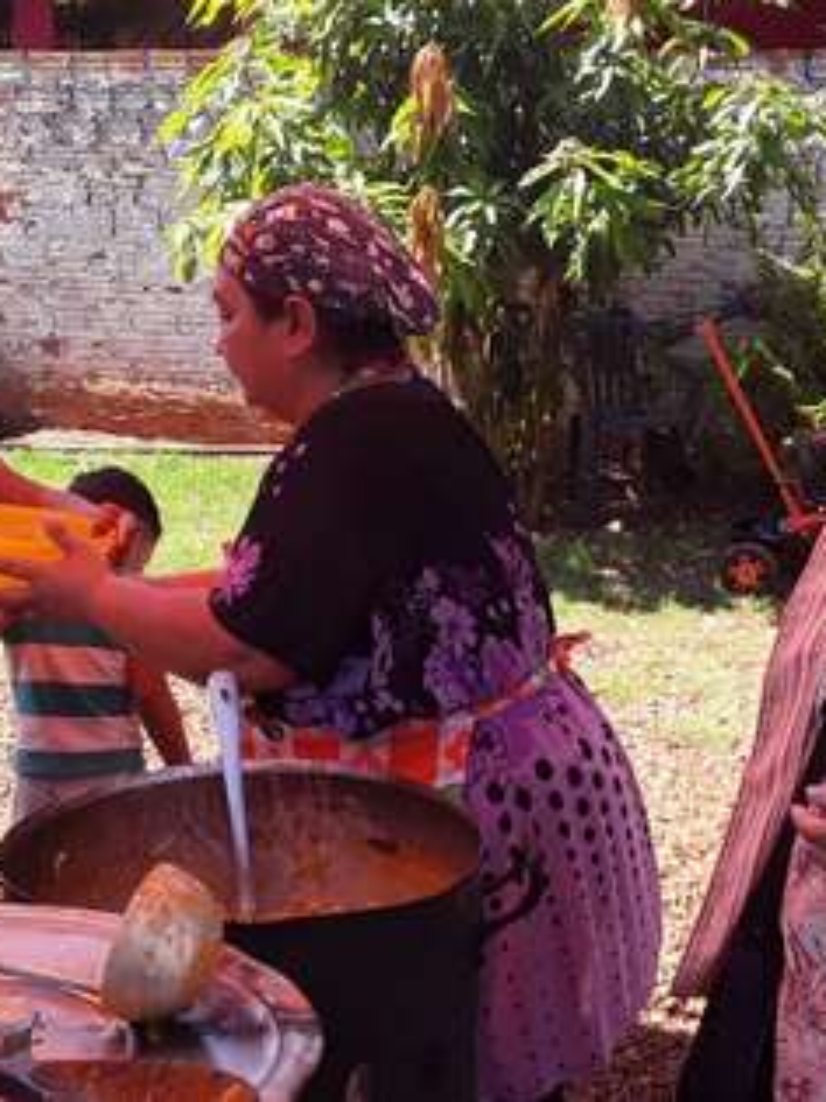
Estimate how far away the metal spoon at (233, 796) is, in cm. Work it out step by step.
Edges: (222, 672), (252, 918)
True size across the line of sight ≈ 29.7 cm
Apparent size = √((252 − 222)² + (918 − 672)²) = 248 px
Focal length ≈ 1720 px
Depth = focal length × true size / apparent size = 1720 × 29.7 / 248 = 206.0 cm
